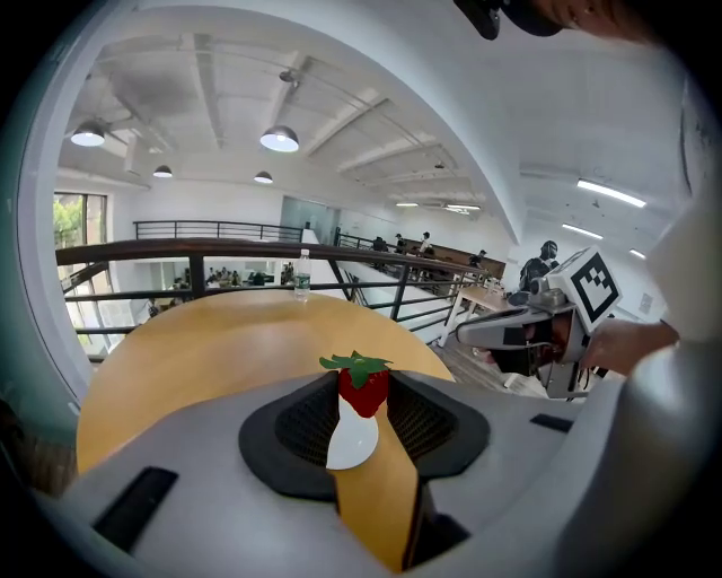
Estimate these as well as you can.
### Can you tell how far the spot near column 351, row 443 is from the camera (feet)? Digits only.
0.8

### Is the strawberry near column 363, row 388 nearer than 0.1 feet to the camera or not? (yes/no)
no

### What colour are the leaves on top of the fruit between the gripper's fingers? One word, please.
Green

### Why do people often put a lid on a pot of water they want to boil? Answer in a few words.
To trap heat and boil faster

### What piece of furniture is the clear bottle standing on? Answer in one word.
Table

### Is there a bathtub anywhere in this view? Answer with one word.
No

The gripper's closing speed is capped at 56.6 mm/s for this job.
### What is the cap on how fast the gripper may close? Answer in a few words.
56.6 mm/s

